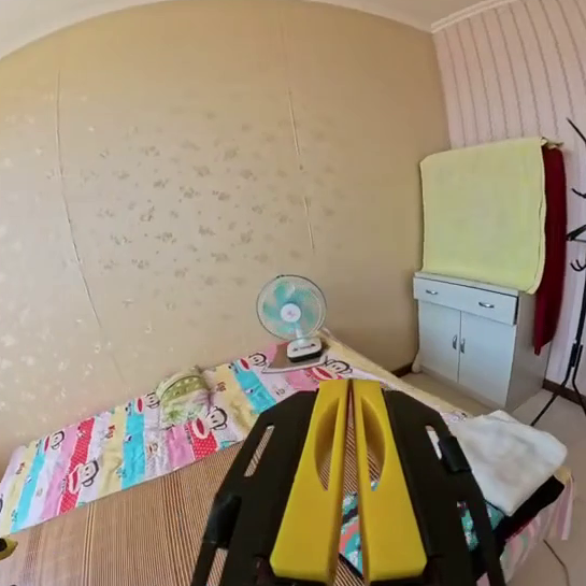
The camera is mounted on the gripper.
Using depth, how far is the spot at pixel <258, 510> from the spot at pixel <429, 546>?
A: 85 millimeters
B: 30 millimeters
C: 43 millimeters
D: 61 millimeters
C: 43 millimeters
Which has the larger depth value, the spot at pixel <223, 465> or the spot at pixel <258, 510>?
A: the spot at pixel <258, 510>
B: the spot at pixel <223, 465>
B: the spot at pixel <223, 465>
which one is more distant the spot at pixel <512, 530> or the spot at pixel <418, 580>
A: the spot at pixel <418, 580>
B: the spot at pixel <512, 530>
B: the spot at pixel <512, 530>
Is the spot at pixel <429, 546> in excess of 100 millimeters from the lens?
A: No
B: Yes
A: No
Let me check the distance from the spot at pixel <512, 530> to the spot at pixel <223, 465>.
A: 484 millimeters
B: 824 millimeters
B: 824 millimeters
